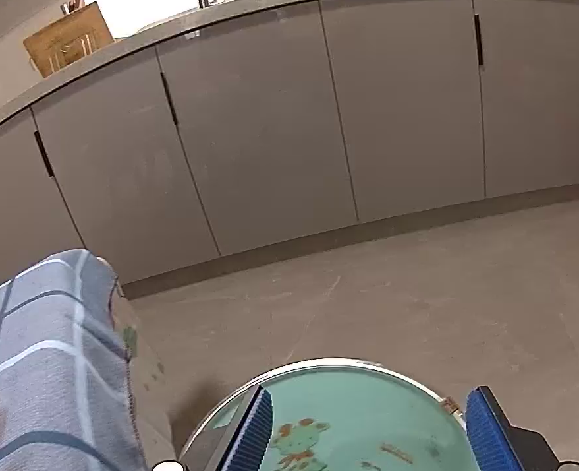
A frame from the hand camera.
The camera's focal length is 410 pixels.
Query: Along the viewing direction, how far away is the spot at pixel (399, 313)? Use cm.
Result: 94 centimetres
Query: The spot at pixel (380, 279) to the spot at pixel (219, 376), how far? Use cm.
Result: 49 centimetres
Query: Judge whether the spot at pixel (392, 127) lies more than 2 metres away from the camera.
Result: No
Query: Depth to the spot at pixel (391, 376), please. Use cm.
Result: 27 centimetres
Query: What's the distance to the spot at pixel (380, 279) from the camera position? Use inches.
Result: 42 inches
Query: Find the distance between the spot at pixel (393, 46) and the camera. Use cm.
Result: 96 centimetres
